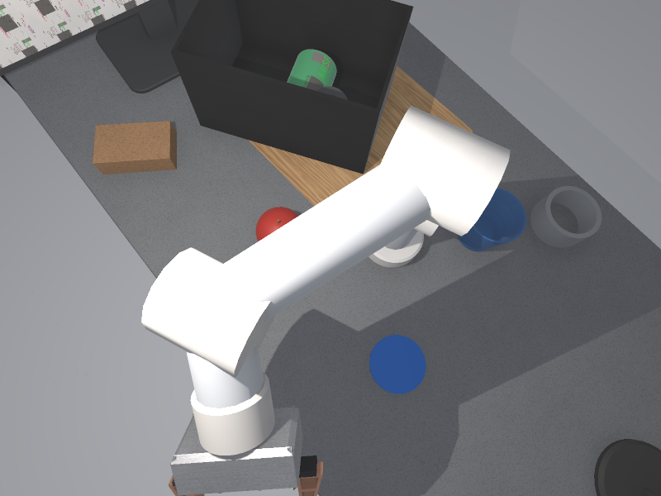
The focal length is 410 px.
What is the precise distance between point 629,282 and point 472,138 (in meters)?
0.566

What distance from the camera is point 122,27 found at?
777 millimetres

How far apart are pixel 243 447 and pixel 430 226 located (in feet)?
1.036

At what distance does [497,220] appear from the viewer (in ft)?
2.215

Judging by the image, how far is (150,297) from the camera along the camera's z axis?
0.973 ft

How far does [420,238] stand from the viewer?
648 mm

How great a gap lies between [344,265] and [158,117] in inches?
22.83

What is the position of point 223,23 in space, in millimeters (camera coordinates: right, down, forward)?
(-177, -372, 686)

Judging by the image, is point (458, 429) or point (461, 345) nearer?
point (458, 429)

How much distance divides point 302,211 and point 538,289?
0.404 metres

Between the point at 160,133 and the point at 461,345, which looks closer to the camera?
the point at 461,345

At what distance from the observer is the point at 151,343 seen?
1.199 m

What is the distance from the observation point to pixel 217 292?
29.8 cm

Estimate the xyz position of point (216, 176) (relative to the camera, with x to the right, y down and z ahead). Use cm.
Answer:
(-19.3, -12.1, 70.1)

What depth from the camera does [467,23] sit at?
165.0 centimetres

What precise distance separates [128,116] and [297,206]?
0.343 metres

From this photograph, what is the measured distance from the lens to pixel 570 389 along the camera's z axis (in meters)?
0.622

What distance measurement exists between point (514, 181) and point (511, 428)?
406 mm

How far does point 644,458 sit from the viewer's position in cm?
58.1

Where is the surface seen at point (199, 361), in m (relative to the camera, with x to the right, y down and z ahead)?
(-0.099, 0.086, 0.313)
